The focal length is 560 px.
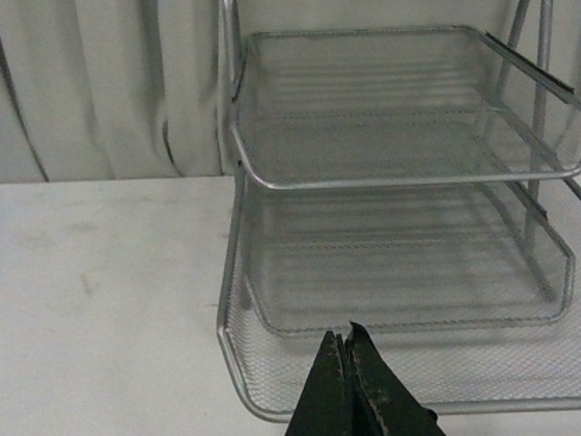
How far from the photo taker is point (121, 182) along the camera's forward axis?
0.758 metres

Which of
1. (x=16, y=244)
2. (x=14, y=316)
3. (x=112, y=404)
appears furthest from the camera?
(x=16, y=244)

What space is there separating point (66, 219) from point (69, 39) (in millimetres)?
214

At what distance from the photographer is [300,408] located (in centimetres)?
7.8

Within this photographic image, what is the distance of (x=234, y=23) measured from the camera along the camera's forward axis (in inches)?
20.83

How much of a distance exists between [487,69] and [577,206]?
0.324 m

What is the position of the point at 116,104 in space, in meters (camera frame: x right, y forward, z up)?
(-0.212, 0.675, 0.139)

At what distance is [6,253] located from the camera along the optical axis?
0.614 metres

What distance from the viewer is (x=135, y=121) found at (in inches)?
27.02

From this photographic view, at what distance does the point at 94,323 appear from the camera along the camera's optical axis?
51.5 centimetres

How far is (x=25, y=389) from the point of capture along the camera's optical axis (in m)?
0.447

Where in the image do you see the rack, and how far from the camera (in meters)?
(429,239), 0.626 meters

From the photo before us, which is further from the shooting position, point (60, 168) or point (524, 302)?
point (60, 168)

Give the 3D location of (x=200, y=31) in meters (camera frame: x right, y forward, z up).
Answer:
(-0.103, 0.636, 0.214)

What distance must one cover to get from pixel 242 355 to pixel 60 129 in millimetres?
509

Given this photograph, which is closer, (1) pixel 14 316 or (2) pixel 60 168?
(1) pixel 14 316

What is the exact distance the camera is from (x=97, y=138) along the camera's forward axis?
2.362 feet

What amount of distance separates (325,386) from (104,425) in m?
0.387
